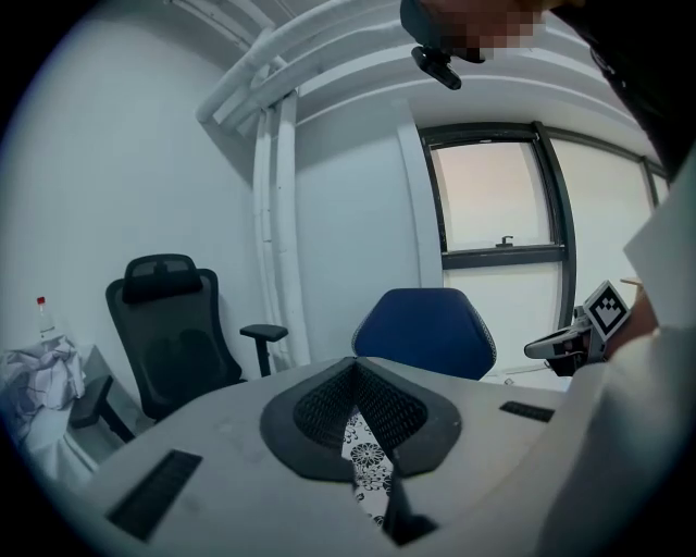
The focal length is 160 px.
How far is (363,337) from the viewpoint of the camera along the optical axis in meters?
0.555

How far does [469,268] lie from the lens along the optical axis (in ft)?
2.696

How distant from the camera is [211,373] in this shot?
0.502 meters

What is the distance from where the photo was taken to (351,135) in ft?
2.275

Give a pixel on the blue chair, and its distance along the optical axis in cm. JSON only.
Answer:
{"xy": [425, 333], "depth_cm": 46.7}

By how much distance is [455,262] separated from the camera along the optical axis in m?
0.819

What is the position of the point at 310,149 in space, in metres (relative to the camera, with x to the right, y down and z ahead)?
(-0.230, -0.746, 0.789)

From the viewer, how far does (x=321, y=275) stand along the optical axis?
851 millimetres

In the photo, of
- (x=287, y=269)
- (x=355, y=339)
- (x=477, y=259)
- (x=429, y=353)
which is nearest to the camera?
(x=429, y=353)

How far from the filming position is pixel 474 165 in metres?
0.732

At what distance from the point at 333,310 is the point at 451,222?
849 mm

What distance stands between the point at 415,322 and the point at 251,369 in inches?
38.43

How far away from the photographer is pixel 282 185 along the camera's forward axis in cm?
63.3

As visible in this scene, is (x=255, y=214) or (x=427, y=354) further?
(x=255, y=214)

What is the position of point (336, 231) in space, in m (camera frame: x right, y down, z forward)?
(-0.068, -0.236, 0.789)

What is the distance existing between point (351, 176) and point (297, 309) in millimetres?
679

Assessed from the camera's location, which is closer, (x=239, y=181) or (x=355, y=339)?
(x=355, y=339)

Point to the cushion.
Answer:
(362,458)

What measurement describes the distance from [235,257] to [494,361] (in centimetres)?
118.8
